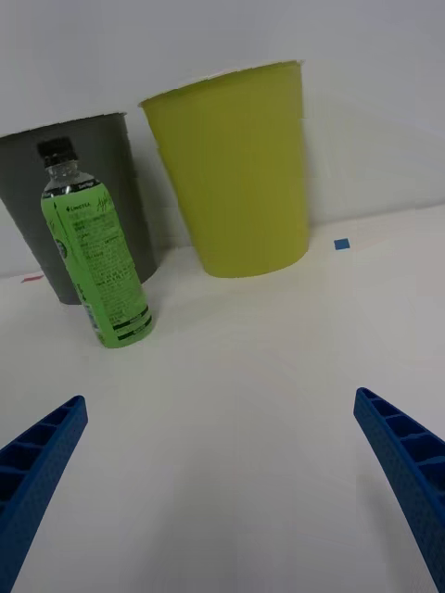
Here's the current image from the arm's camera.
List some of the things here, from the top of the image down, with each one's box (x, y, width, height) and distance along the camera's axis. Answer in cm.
- yellow bin: [141, 61, 168, 216], 39.7 cm
- dark gray bin: [0, 113, 156, 191], 44.3 cm
- green bottle: [37, 137, 115, 210], 32.4 cm

